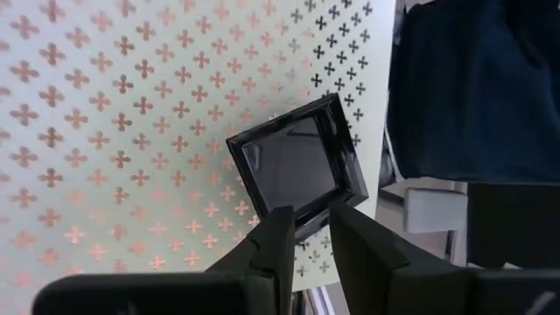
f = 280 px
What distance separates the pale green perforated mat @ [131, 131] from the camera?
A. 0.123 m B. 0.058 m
A.
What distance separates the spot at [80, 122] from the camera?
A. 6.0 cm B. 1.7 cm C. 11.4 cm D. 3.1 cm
C.
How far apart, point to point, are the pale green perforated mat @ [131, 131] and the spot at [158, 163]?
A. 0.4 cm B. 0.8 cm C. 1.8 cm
C.
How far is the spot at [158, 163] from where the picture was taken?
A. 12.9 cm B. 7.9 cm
A.
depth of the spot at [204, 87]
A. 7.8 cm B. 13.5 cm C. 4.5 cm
B.
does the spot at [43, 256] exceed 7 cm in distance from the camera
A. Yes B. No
A.
